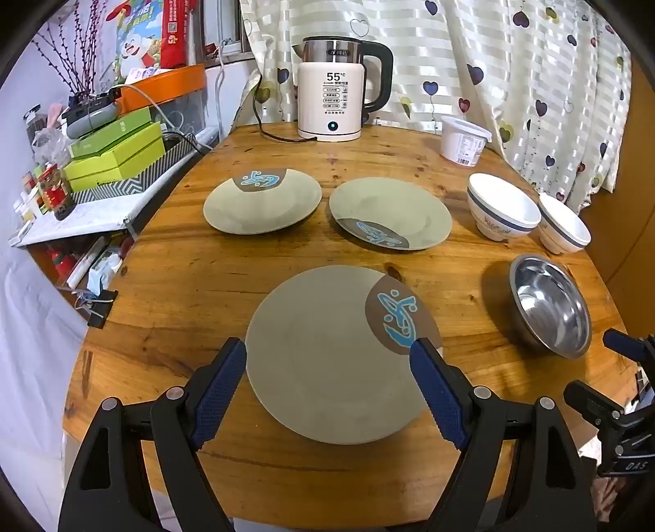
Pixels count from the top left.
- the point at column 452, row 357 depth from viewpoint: 18.3 cm
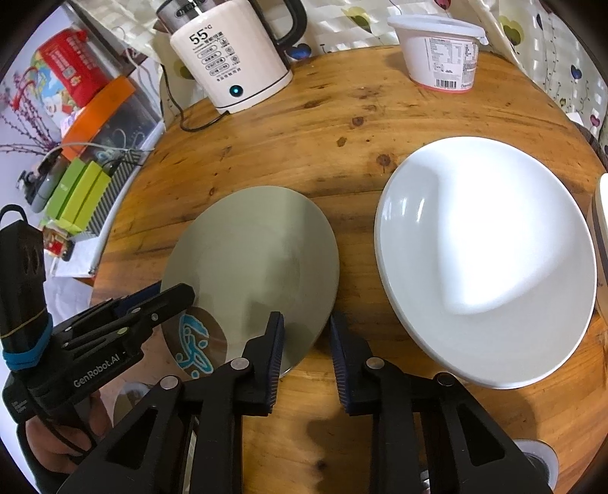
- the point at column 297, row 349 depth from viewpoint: 12.1 cm
